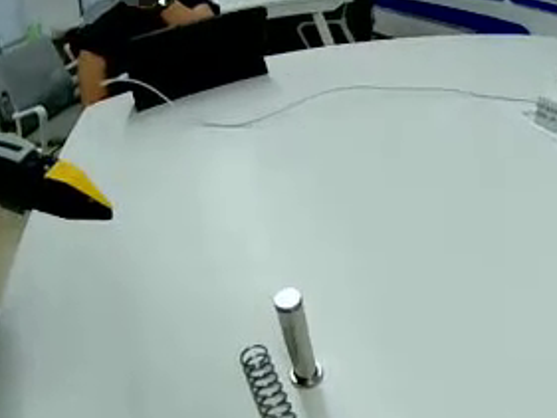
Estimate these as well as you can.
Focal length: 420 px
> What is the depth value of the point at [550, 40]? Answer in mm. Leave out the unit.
873
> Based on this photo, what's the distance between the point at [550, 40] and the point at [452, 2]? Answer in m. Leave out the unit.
2.515
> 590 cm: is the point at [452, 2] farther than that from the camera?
no
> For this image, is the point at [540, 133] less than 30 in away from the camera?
yes
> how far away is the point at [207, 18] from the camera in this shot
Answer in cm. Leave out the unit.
58.7
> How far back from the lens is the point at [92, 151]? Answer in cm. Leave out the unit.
53.0
